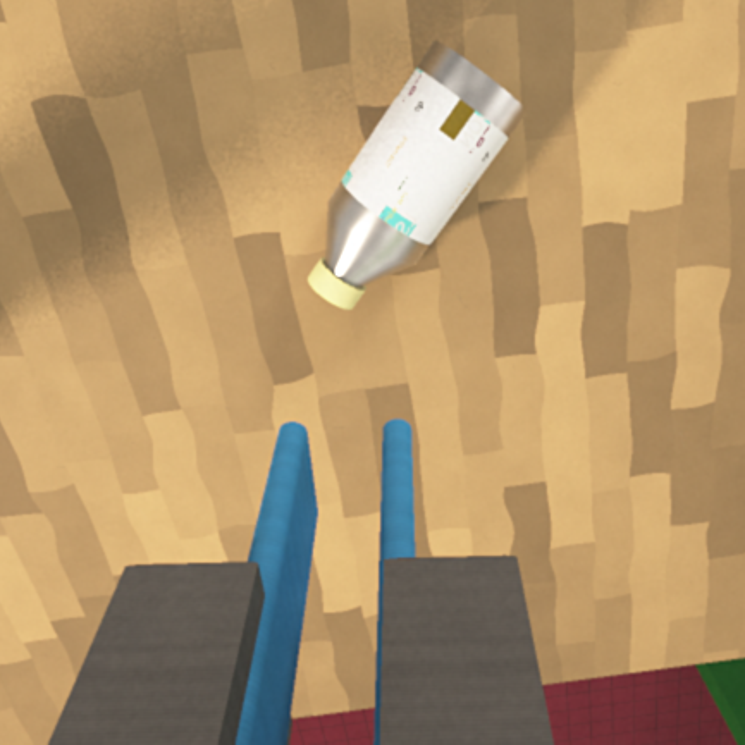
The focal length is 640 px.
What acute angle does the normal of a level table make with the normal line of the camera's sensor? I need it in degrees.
26
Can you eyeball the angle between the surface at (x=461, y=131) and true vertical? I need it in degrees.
82
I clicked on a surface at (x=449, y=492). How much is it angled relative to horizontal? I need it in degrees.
0
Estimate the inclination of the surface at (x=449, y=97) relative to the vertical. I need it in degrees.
70
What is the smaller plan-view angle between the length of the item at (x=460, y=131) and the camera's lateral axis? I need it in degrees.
56
